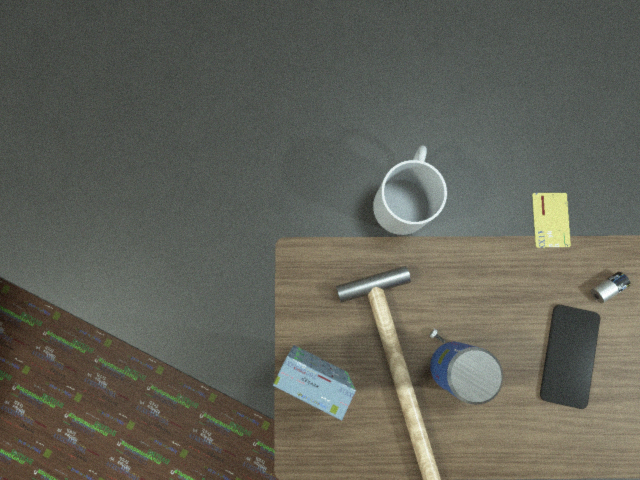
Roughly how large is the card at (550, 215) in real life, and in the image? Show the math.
Actual size ≈ 8.4 cm
Opposite edges: (549, 193), (553, 246)
Size in pixels = sqrt((553 - 549)^2 + (246 - 193)^2) = 53 px
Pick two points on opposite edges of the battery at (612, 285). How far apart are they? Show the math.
Actual size ≈ 5.5 cm
Opposite edges: (595, 297), (626, 276)
Size in pixels = sqrt((626 - 595)^2 + (297 - 276)^2) = 37 px
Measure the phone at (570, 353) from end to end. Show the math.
Actual size ≈ 14.5 cm
Opposite edges: (562, 404), (578, 308)
Size in pixels = sqrt((578 - 562)^2 + (404 - 308)^2) = 97 px
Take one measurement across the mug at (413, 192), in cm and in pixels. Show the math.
Actual size ≈ 11.7 cm
Opposite edges: (377, 220), (439, 173)
Size in pixels = sqrt((439 - 377)^2 + (220 - 173)^2) = 78 px
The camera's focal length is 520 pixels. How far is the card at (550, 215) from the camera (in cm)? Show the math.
Depth = focal length * actual size / size in pixels = 520 * 8.4 / 53 = 82.4 cm
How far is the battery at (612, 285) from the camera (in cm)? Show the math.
Depth = focal length * actual size / size in pixels = 520 * 5.5 / 37 = 77.3 cm
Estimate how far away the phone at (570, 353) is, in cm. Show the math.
Depth = focal length * actual size / size in pixels = 520 * 14.5 / 97 = 77.7 cm
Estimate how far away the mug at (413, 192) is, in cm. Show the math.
Depth = focal length * actual size / size in pixels = 520 * 11.7 / 78 = 78.0 cm
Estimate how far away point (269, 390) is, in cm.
78.1
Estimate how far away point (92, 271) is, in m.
0.80
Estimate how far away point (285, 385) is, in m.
0.61
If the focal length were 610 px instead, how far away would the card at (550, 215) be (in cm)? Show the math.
Depth = focal length * actual size / size in pixels = 610 * 8.4 / 53 = 96.7 cm
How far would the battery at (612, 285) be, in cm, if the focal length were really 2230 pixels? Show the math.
Depth = focal length * actual size / size in pixels = 2230 * 5.5 / 37 = 331.5 cm
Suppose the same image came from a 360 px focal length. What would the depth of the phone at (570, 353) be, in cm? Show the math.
Depth = focal length * actual size / size in pixels = 360 * 14.5 / 97 = 53.8 cm
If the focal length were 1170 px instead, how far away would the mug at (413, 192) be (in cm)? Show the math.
Depth = focal length * actual size / size in pixels = 1170 * 11.7 / 78 = 175.5 cm
